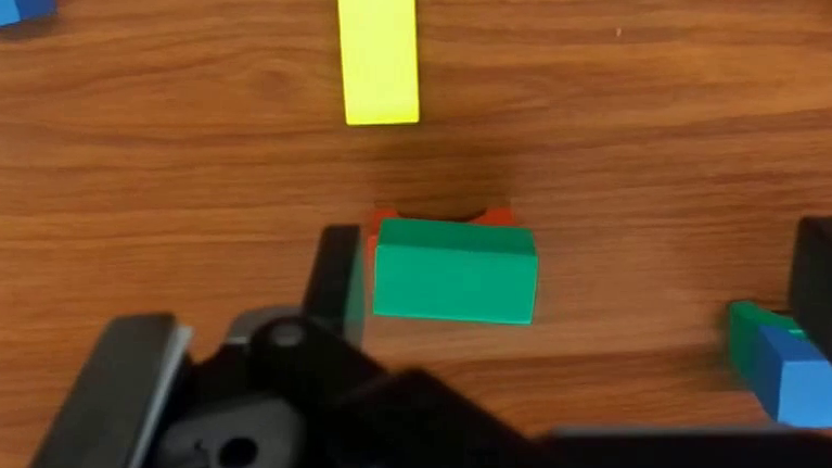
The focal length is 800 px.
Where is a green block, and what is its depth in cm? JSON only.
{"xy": [452, 267], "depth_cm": 29.4}
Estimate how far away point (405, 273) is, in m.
0.29
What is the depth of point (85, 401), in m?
0.10
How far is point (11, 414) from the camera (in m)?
0.39
